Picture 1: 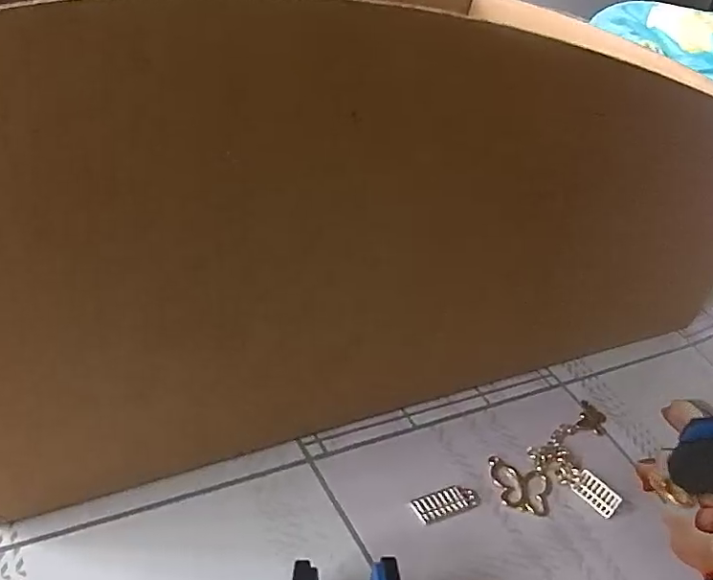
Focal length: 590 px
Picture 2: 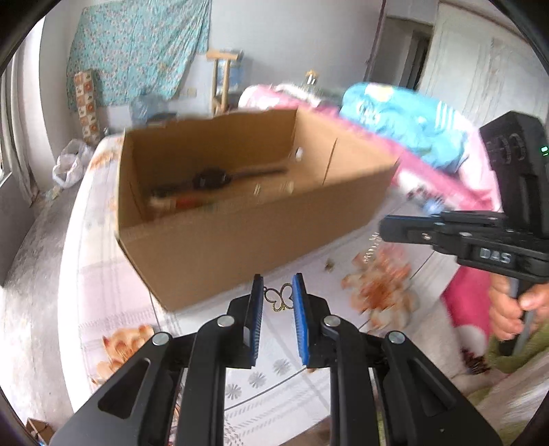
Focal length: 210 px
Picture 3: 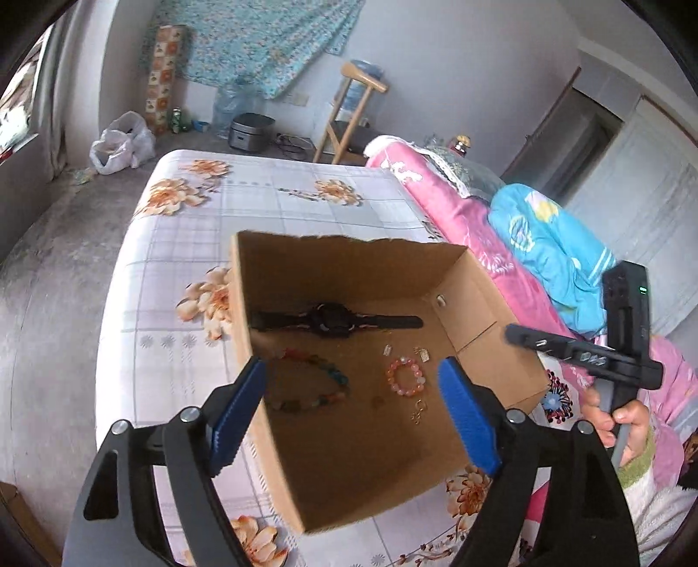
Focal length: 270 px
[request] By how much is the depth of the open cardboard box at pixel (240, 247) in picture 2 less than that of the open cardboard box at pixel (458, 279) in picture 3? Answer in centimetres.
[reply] 20.1 cm.
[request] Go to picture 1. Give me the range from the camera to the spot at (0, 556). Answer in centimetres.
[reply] 10.9 cm.
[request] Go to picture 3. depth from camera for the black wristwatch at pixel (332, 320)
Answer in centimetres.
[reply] 30.6 cm.
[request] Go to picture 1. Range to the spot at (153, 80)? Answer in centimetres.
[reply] 8.2 cm.
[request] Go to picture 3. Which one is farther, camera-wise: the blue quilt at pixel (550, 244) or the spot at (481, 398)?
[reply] The blue quilt at pixel (550, 244).
